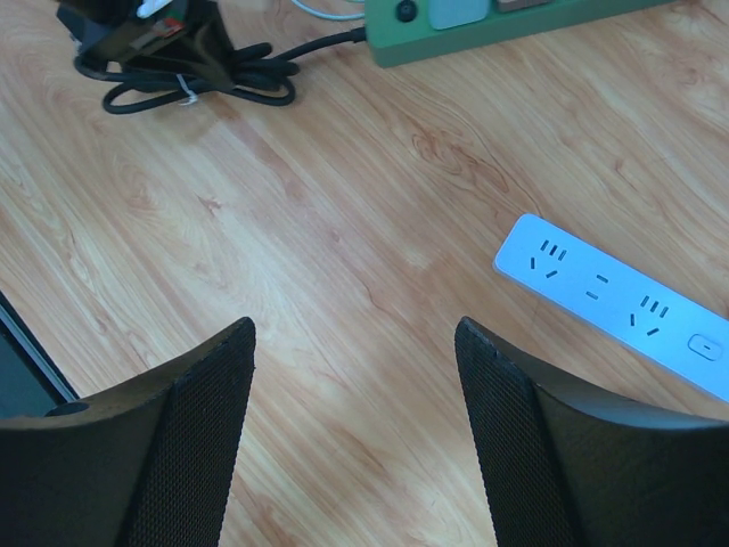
please estimate depth for the point at x=589, y=64
That's 316 millimetres.
does the point at x=164, y=375 exceed 70 millimetres in distance from the camera
Yes.
What is the depth value of the point at x=373, y=315?
Somewhere near 337 millimetres.
